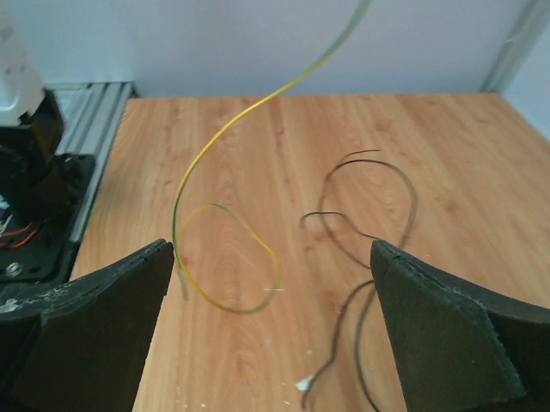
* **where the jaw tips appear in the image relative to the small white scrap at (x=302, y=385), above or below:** above
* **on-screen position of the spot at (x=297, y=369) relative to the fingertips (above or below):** below
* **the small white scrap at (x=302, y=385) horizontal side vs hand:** right
